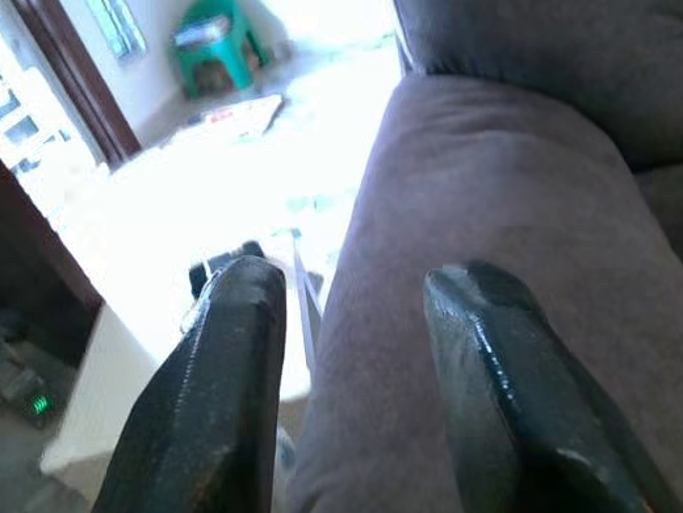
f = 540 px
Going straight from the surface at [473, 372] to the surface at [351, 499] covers 8 inches.
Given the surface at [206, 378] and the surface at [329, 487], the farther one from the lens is the surface at [329, 487].
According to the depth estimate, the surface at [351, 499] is 10 inches from the camera.
